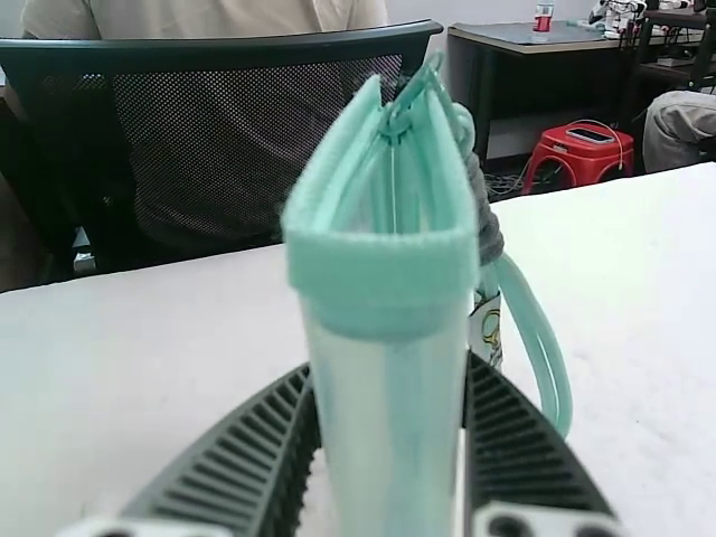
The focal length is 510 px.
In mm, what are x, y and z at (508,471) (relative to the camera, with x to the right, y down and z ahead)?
(29, 37, 91)

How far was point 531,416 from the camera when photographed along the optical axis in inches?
4.08

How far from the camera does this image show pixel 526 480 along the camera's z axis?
88 millimetres

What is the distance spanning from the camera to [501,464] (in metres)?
0.09

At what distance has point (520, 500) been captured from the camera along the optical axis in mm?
84

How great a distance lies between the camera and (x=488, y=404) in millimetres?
110

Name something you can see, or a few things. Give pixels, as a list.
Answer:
- mint pouch (382,247)

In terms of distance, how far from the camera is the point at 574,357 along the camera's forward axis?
0.36 metres

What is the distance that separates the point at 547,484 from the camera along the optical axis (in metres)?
0.09

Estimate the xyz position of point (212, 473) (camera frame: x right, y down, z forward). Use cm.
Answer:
(-2.4, 3.8, 9.2)

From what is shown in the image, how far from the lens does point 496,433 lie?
3.98 inches
